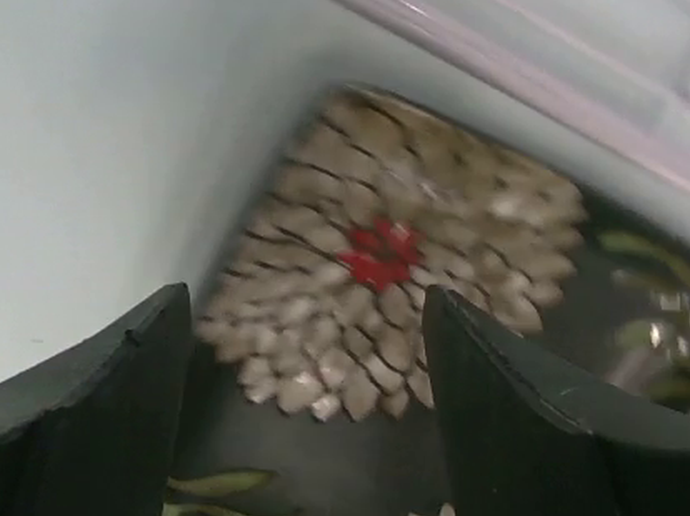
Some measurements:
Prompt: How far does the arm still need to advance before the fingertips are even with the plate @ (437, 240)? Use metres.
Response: Approximately 0.053 m.

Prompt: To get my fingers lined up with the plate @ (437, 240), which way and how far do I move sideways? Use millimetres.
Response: Right by 44 mm.

